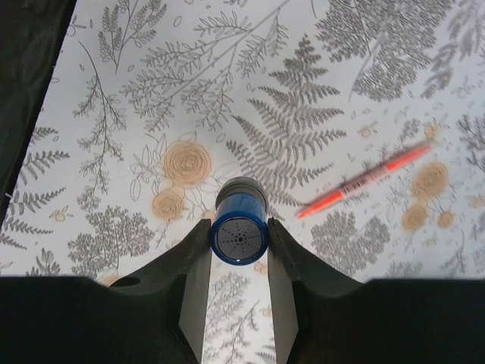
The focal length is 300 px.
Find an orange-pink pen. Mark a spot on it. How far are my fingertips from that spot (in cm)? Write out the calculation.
Where the fingertips would meet: at (240, 223), depth ≈ 14.9 cm
Orange-pink pen: at (381, 172), depth ≈ 27.3 cm
Forward = object depth − fingertip depth = 27.3 − 14.9 = 12.4 cm
Right of the fingertips ≈ 12.9 cm
Down from the fingertips ≈ -3.1 cm
Distance = √(forward² + right² + down²) = √(12.4² + 12.9² + (-3.1)²) = 18.2 cm
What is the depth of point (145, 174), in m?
0.248
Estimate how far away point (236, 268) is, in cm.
29.8
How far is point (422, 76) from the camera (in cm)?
25.3
